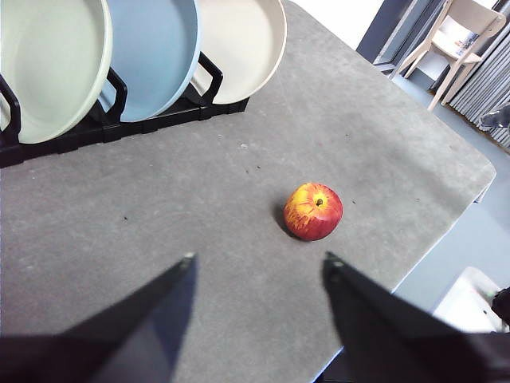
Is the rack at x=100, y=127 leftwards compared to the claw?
yes
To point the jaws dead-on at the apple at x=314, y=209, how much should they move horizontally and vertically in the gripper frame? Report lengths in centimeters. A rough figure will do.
To center the apple at x=314, y=209 on the tool axis, the gripper moves 7 cm to the right and 10 cm down.
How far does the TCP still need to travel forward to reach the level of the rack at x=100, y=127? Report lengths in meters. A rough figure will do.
To be level with the rack at x=100, y=127, the gripper must still advance 0.34 m.
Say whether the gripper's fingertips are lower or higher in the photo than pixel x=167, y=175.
The gripper's fingertips are lower in the photo.
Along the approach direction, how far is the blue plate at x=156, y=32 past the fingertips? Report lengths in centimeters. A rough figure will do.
In the pointing direction, the distance still to close between the jaws and the blue plate at x=156, y=32 is 40 cm.
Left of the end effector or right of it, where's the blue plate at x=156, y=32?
To reach the blue plate at x=156, y=32, the hand has to go left.
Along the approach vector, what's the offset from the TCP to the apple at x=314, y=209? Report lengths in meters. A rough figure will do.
The approach depth from the fingertips to the apple at x=314, y=209 is about 0.29 m.
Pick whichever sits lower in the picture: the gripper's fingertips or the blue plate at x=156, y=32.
In the picture, the gripper's fingertips appear lower than the blue plate at x=156, y=32.
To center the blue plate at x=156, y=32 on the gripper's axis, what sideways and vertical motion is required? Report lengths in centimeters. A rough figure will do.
The sideways and vertical offset from the gripper's axis to the blue plate at x=156, y=32 is 14 cm to the left and 10 cm up.
